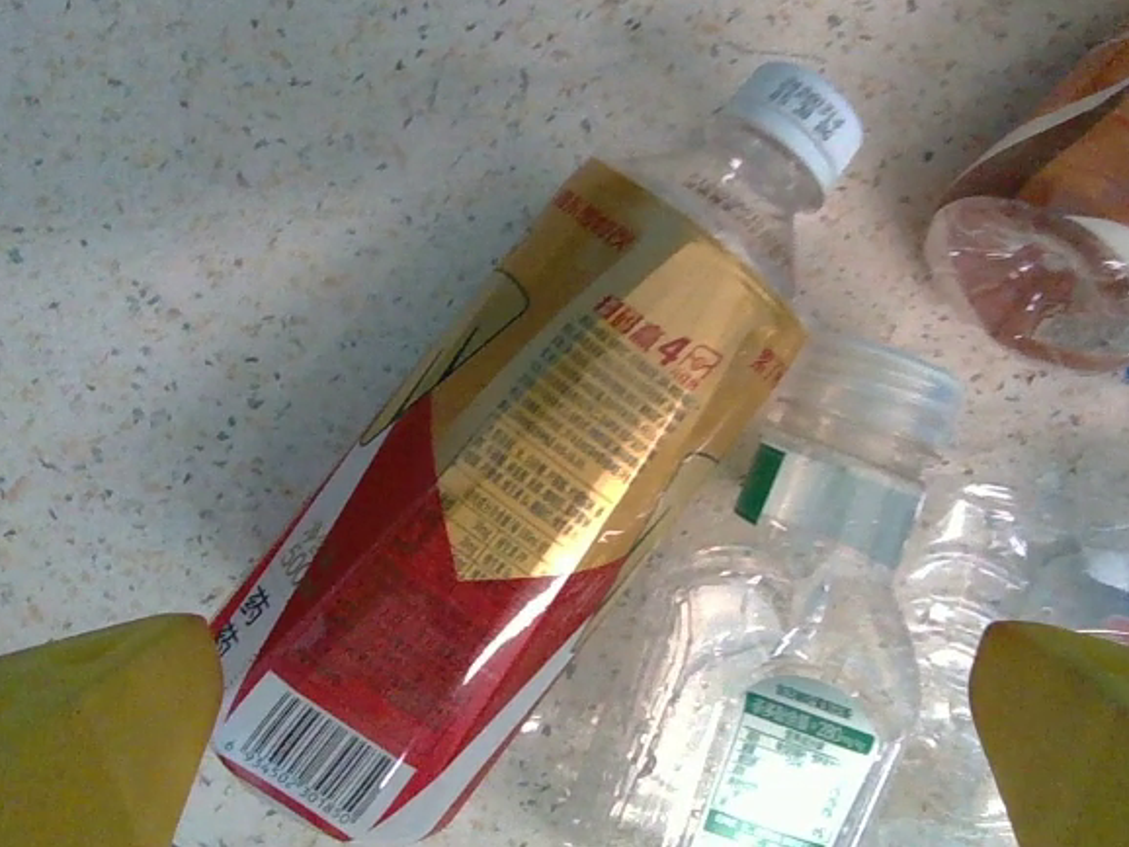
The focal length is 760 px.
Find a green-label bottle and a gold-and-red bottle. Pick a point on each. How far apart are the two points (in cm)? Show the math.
Green-label bottle: pixel (817, 697), depth ≈ 16.0 cm
Gold-and-red bottle: pixel (526, 561), depth ≈ 14.3 cm
Difference across the image ≈ 6.9 cm
Depth difference = 16.0 - 14.3 = 1.7 cm
Straight-line distance = √(difference across the image² + depth difference²) = √(6.9² + 1.7²) = 7.1 cm
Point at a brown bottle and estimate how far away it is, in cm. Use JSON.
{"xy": [1090, 207], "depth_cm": 15.1}
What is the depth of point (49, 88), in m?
0.187
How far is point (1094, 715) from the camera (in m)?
0.072
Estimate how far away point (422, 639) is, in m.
0.142
